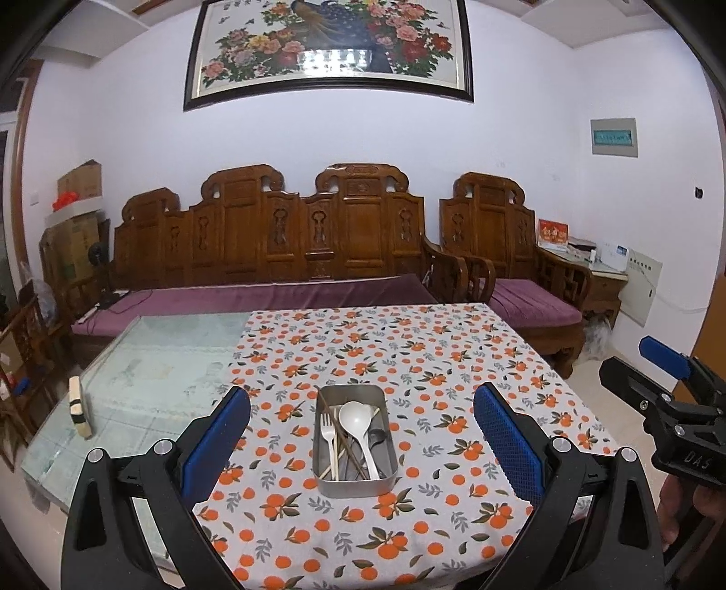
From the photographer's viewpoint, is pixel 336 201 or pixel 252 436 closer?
pixel 252 436

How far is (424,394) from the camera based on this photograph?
0.564 meters

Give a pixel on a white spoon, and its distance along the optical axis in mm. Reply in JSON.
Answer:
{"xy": [358, 427], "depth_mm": 449}

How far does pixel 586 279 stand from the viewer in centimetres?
111.6

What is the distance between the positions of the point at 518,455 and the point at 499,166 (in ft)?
6.204

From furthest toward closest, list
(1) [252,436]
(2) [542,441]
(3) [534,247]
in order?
(3) [534,247], (1) [252,436], (2) [542,441]

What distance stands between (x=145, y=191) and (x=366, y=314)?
5.692 ft

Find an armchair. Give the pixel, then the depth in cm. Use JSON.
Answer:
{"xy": [512, 268], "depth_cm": 160.5}

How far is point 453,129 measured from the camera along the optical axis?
1.375 meters

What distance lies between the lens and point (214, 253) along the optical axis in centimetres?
146.3

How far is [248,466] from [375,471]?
0.693ft

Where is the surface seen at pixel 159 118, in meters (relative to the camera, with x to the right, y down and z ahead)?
(-1.345, -1.263, 1.141)

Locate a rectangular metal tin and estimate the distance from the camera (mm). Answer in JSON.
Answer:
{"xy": [355, 487], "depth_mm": 332}

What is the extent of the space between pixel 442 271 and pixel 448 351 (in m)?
0.624

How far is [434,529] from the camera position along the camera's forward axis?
29.1 centimetres

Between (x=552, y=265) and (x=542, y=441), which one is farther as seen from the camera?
(x=552, y=265)

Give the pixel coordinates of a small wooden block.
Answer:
(79, 410)

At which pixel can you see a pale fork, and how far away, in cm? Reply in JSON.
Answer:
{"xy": [326, 429], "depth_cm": 44.6}

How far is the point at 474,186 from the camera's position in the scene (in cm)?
149.2

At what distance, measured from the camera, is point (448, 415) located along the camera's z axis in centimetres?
50.5

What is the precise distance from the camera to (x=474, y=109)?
1321 millimetres

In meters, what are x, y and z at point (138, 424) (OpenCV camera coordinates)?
(-0.486, 0.250, 0.419)

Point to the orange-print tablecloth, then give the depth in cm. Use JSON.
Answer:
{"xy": [408, 362], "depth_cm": 67.1}
